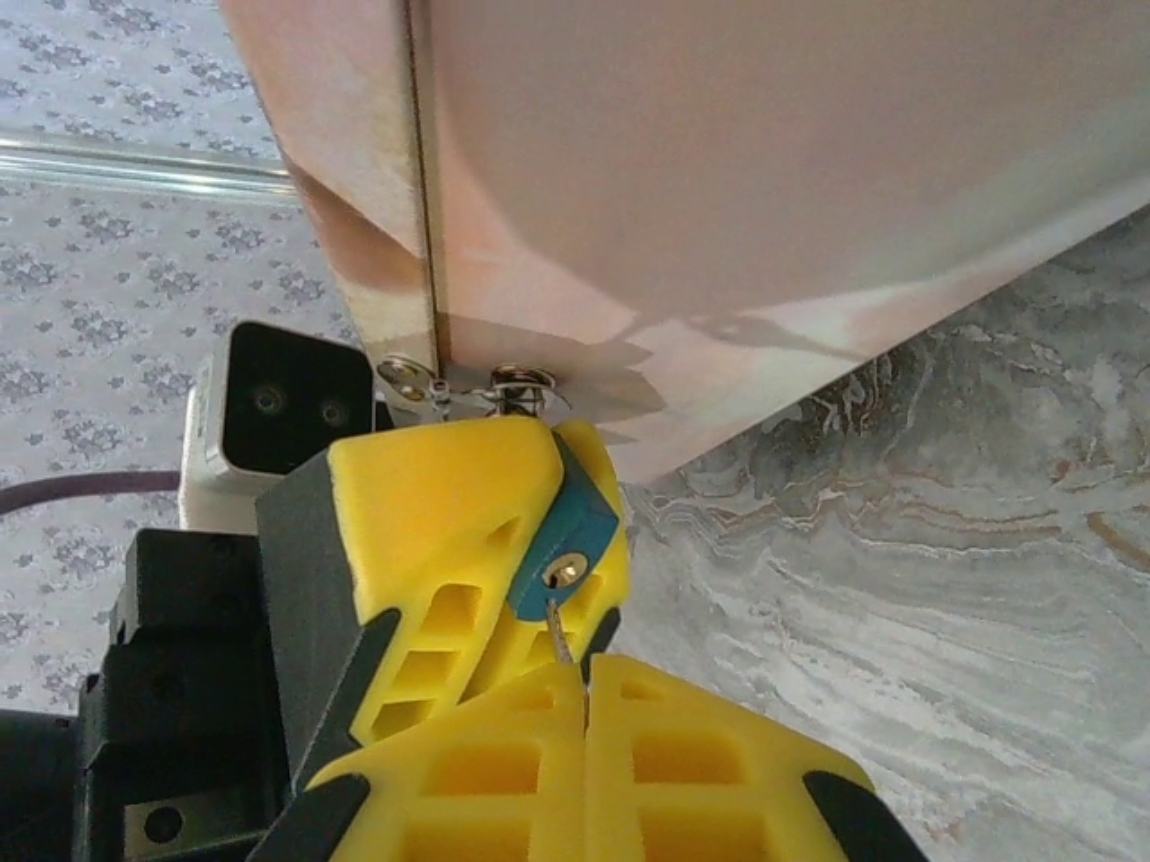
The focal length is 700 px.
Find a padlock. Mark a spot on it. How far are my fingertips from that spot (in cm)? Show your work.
Where the fingertips would meet: pixel (585, 697), depth ≈ 9.3 cm
Padlock: pixel (575, 521), depth ≈ 11.2 cm
Forward = object depth - fingertip depth = 11.2 - 9.3 = 1.9 cm
Right of the fingertips ≈ -0.1 cm
Down from the fingertips ≈ -2.1 cm
Straight-line distance = √(forward² + right² + down²) = √(1.9² + (-0.1)² + (-2.1)²) = 2.8 cm
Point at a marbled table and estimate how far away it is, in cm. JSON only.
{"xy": [937, 539], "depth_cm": 17.5}
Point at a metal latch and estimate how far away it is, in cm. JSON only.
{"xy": [521, 383], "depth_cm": 12.9}
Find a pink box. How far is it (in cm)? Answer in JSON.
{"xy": [753, 180], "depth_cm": 6.7}
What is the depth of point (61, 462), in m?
0.68
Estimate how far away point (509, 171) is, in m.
0.07
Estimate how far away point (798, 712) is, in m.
0.23
